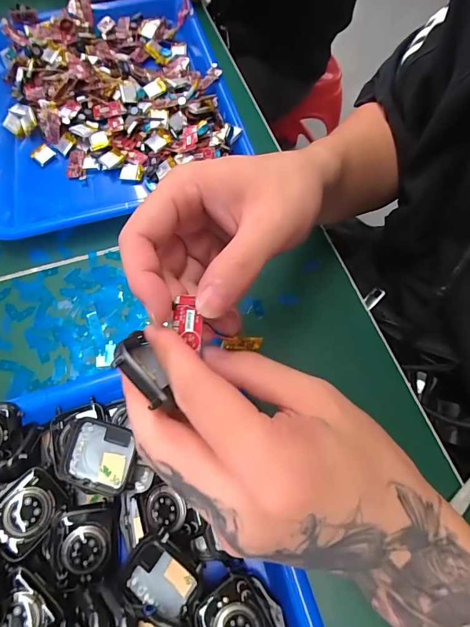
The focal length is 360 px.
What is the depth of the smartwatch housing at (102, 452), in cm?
22.2
